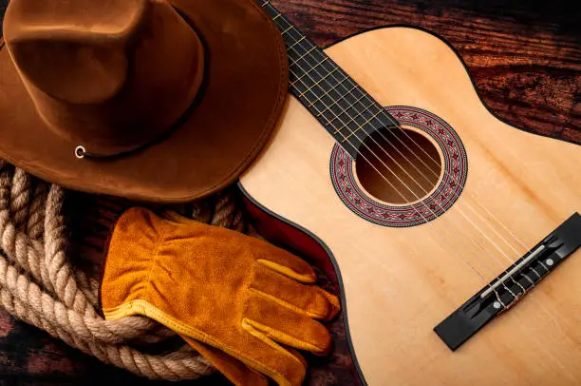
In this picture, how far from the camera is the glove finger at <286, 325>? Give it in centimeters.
85.6 centimetres.
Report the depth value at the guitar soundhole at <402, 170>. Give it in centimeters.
91.5 centimetres.
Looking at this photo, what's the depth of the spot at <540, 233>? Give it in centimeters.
83.0 centimetres.
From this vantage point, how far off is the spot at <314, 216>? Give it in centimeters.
86.2 centimetres.
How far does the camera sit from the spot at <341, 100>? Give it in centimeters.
90.6 centimetres.
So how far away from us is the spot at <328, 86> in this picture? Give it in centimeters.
91.3 centimetres.
